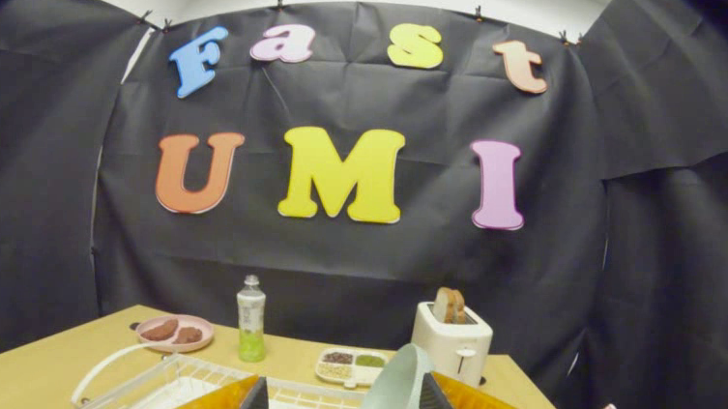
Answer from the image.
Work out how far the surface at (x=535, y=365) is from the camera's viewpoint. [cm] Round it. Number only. 62
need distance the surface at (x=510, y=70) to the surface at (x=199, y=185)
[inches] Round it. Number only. 37
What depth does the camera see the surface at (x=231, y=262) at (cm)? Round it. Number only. 70
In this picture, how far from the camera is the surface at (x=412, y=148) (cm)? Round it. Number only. 73
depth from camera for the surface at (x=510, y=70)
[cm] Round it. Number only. 75
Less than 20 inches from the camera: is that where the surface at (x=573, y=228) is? no
